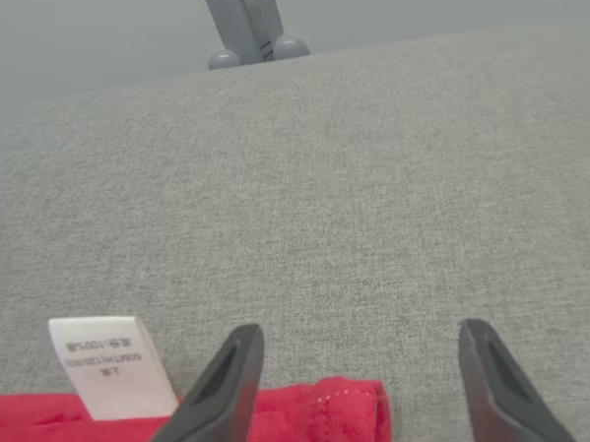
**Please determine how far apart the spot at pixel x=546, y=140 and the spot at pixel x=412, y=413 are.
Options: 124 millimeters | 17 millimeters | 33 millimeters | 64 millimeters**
124 millimeters

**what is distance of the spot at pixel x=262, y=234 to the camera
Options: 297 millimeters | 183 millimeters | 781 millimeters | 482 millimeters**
183 millimeters

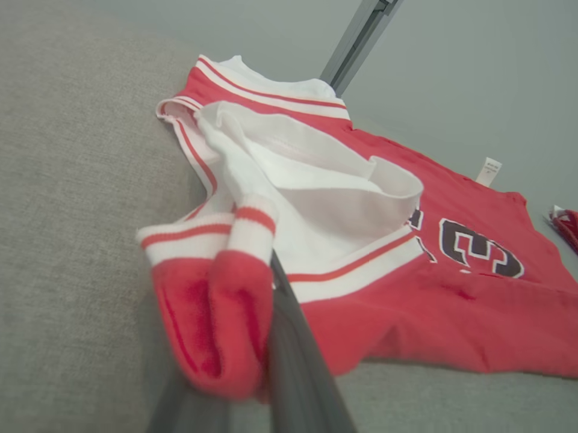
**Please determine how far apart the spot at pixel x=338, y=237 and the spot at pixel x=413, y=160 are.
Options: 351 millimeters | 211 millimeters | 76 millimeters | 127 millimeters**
211 millimeters

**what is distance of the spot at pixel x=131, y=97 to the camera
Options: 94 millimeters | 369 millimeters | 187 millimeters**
187 millimeters

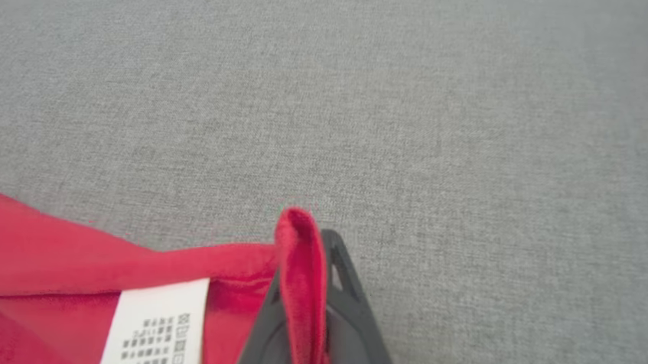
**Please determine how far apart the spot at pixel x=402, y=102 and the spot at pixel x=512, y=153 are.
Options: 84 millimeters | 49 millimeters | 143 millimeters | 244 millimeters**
49 millimeters

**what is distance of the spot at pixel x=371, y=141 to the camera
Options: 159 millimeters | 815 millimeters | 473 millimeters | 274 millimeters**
159 millimeters

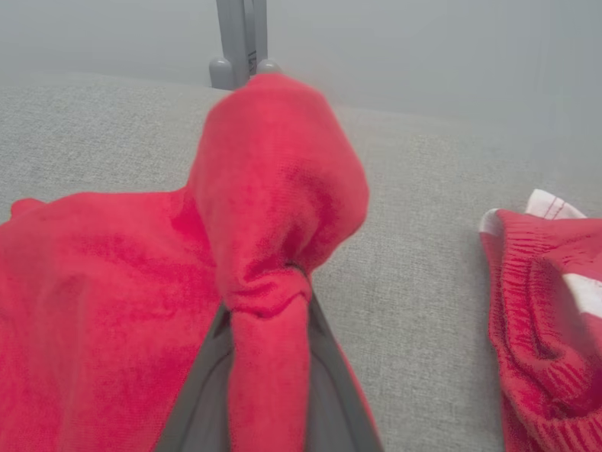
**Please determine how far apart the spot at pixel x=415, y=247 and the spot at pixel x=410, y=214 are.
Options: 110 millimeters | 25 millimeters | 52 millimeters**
25 millimeters

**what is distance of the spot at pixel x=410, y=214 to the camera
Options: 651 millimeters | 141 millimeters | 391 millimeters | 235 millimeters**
235 millimeters

